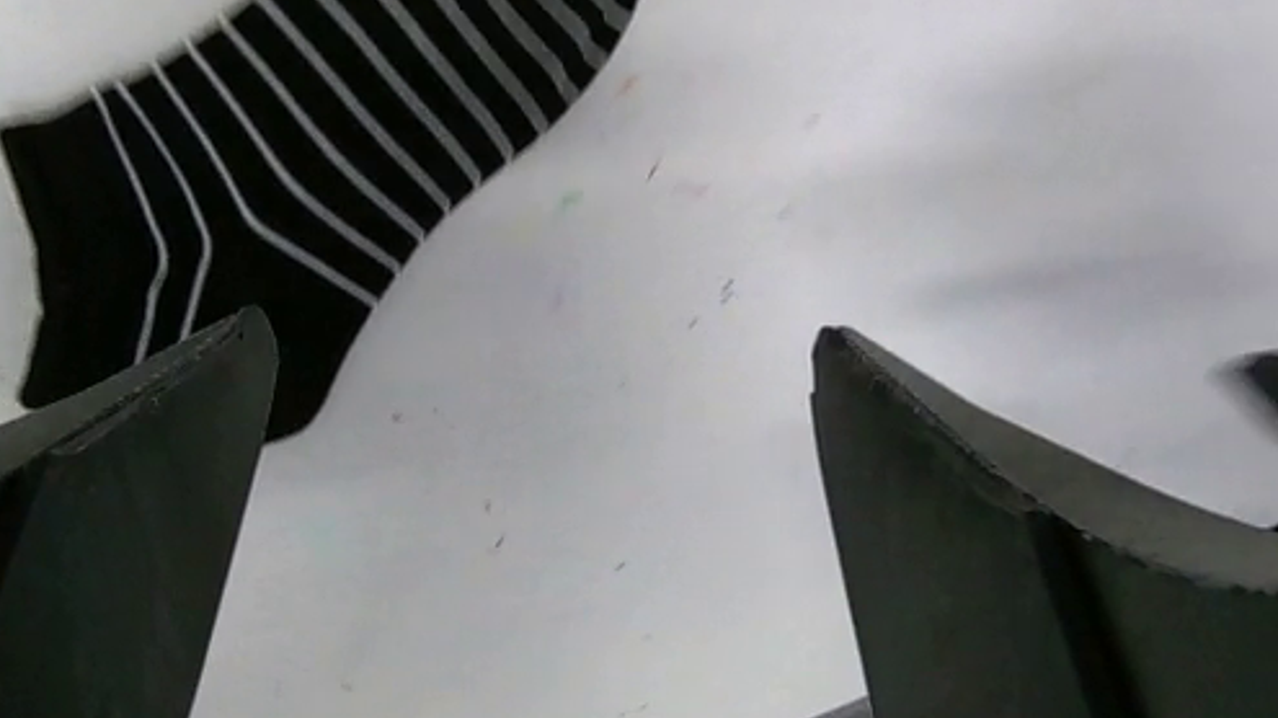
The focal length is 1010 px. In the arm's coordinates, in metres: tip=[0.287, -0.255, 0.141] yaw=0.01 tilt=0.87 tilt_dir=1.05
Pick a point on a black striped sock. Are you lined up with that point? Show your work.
Black striped sock: pixel (282, 158)
Spot straight below the gripper: (302, 218)
Offset right in the image ~ -0.004 m
Offset up in the image ~ 0.015 m
Image right, in the arm's axes = (cos(yaw), sin(yaw)) = (cos(0.01), sin(0.01)) = (1.000, 0.010)
Image up, in the arm's axes = (-sin(yaw), cos(yaw)) = (-0.010, 1.000)
Move = offset right * image right + offset up * image up = -0.004 * (1.000, 0.010) + 0.015 * (-0.010, 1.000) = (-0.004, 0.015) m
New position = tip + move = (0.287, -0.255) + (-0.004, 0.015) = (0.283, -0.240) m
Distance to move = sqrt((-0.004)**2 + 0.015**2) = 0.016 m
Lined up (within 0.02 m)? 0.016 < 0.02, so yes
